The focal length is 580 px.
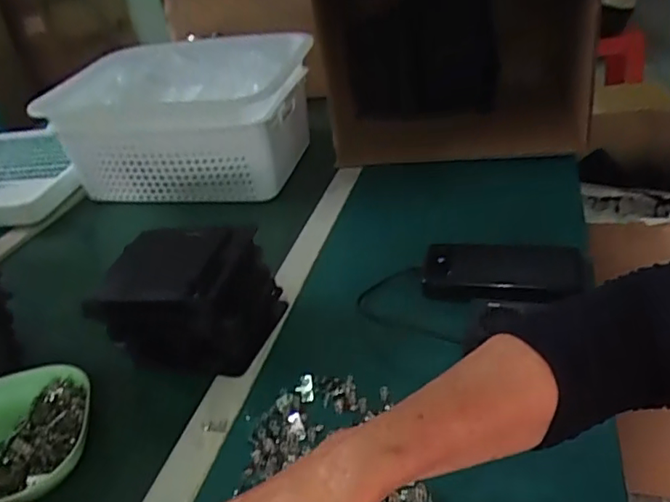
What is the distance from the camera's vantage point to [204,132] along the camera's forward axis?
0.774 metres

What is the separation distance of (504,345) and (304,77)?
2.473ft

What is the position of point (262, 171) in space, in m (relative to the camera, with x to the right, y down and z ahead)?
(-0.102, -0.112, 0.819)

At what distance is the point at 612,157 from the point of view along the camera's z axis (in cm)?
115.6

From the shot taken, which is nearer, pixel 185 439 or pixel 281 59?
pixel 185 439

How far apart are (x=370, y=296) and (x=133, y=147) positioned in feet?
1.426

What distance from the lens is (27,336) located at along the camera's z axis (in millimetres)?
596

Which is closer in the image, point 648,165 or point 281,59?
point 281,59

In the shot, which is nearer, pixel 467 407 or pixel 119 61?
pixel 467 407

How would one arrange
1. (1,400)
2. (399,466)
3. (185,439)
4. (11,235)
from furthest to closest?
(11,235), (1,400), (185,439), (399,466)

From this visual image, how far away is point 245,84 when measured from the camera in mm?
837

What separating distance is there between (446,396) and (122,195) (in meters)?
0.710

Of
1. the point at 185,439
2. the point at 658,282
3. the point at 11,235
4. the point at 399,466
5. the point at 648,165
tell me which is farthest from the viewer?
the point at 648,165

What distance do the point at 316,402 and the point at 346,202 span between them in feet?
1.228

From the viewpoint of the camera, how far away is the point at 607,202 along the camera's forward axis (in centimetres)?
121.7

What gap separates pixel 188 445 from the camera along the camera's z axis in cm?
46.9

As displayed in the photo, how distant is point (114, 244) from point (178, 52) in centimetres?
31.3

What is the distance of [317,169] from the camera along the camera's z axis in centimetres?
95.7

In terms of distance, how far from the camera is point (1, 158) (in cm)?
101.2

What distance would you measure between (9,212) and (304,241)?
43.7cm

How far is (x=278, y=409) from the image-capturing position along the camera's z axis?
49.1 centimetres

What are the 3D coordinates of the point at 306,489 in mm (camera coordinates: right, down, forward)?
(-14, 116, 282)

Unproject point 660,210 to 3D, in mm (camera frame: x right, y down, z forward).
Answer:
(670, -84, 1195)
